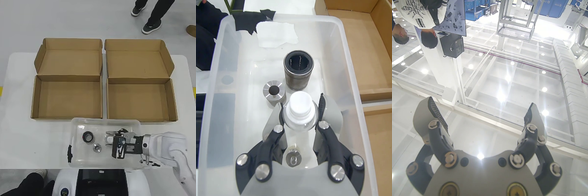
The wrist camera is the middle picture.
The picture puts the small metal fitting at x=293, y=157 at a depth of one hundred fifty millimetres.
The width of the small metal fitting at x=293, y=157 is twenty-four millimetres.
